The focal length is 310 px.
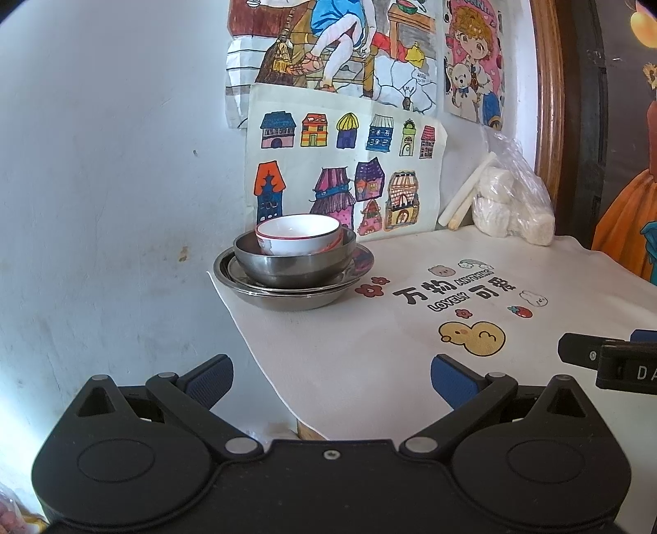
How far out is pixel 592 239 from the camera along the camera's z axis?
0.703 m

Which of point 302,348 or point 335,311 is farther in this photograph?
point 335,311

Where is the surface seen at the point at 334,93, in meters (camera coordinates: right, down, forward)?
(0.005, -0.264, 0.369)

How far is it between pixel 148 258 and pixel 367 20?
18.25 inches

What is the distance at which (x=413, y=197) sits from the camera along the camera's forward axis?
0.525 m

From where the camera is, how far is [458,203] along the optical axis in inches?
23.03

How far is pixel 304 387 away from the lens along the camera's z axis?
0.679ft

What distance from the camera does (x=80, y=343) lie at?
30.1cm

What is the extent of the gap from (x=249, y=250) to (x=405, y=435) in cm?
23.1

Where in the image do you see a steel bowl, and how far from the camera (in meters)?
[294,263], 0.271 meters

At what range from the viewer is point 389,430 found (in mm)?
173

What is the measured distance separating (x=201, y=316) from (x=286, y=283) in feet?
0.596

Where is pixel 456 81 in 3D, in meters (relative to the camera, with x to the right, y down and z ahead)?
(0.250, -0.401, 0.478)

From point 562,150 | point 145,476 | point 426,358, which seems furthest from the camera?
point 562,150

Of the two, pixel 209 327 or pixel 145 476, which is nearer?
pixel 145 476

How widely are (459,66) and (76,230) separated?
0.701 metres

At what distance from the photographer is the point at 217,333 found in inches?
16.31

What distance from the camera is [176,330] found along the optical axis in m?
0.377

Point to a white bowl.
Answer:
[299,234]
